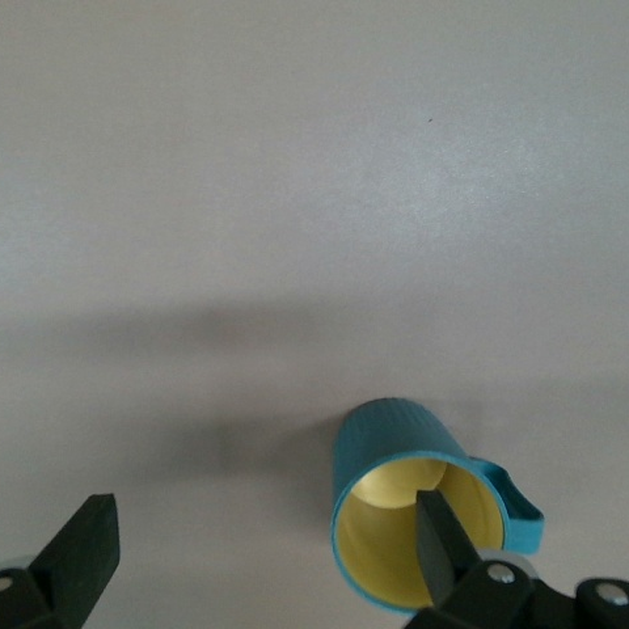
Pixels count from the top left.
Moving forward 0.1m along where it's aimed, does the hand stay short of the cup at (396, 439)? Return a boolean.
false
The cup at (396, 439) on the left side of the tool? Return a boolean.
false
